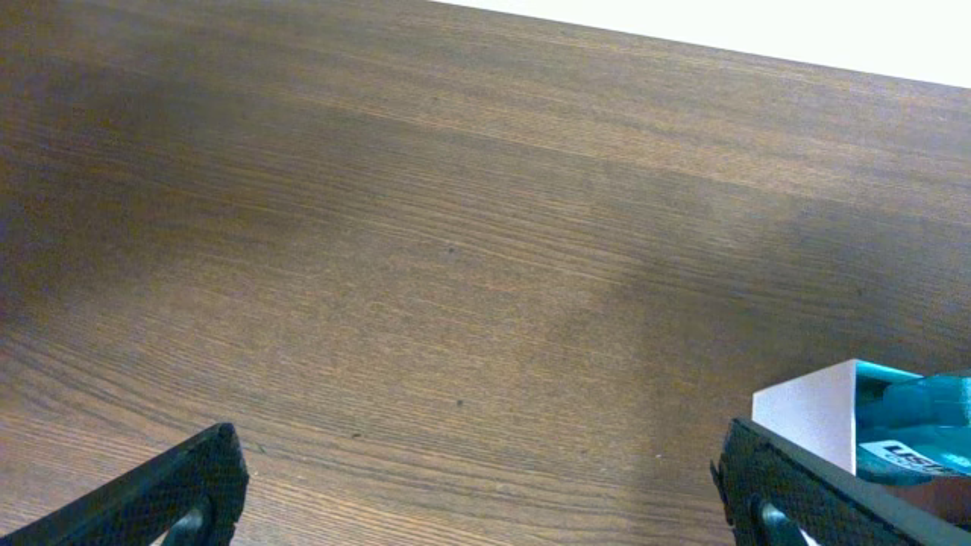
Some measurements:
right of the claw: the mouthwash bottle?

yes

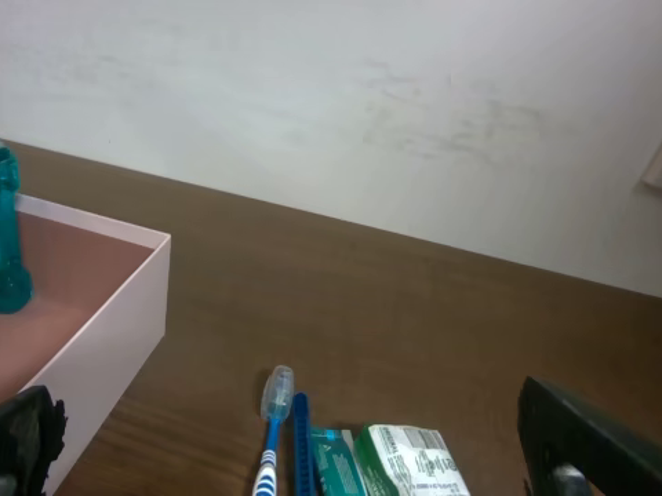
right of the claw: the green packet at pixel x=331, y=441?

yes

